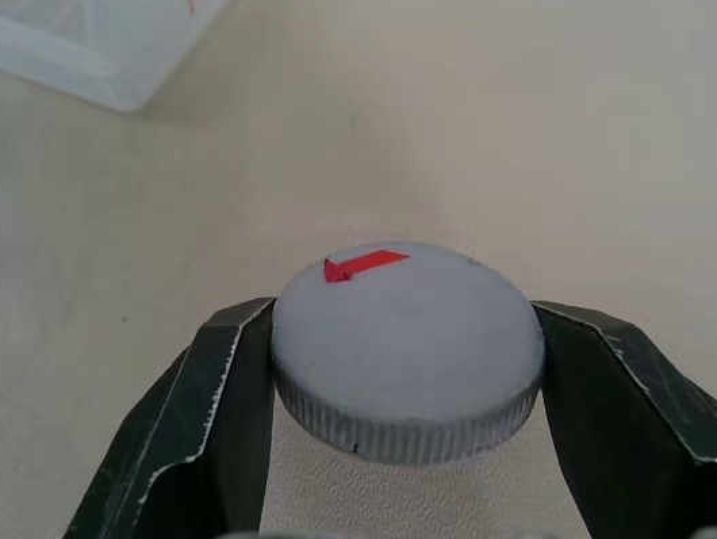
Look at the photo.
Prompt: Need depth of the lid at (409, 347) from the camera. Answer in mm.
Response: 82 millimeters

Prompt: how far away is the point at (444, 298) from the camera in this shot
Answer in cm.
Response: 9.1 centimeters

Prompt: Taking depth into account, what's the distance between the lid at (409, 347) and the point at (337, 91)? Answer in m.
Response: 0.099 meters

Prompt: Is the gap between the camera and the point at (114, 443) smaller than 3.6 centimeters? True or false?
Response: false

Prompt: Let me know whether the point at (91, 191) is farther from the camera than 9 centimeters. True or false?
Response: true

